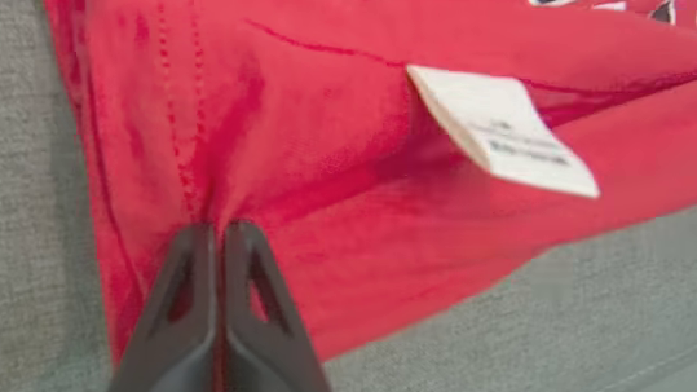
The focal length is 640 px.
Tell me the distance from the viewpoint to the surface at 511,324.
About 19.7 centimetres.
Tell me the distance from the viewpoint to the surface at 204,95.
About 12.5 centimetres.
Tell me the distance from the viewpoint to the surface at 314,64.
About 14.2 centimetres.
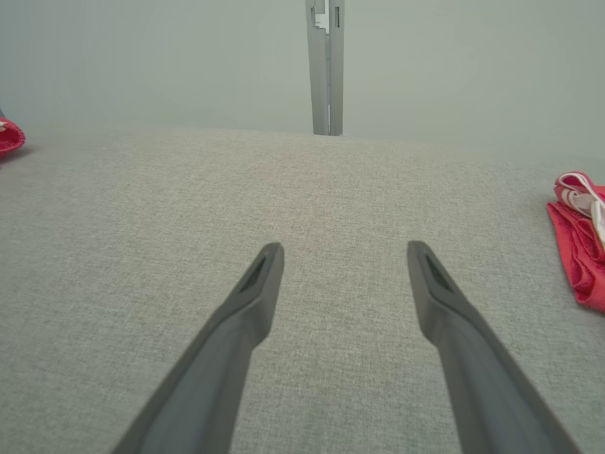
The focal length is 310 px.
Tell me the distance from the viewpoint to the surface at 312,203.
About 28.4 centimetres.
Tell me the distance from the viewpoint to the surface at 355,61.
About 62.4 centimetres.
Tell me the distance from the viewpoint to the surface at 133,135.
About 44.2 centimetres.
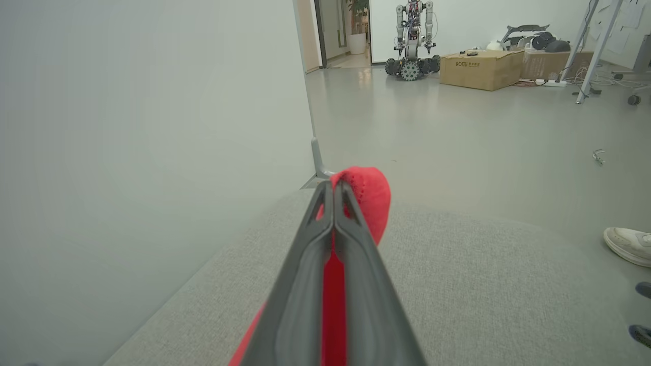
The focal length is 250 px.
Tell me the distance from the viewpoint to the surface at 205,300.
About 30.9 centimetres.
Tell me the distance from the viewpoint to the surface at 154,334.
About 26.7 centimetres.
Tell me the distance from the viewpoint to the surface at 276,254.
About 38.5 centimetres.
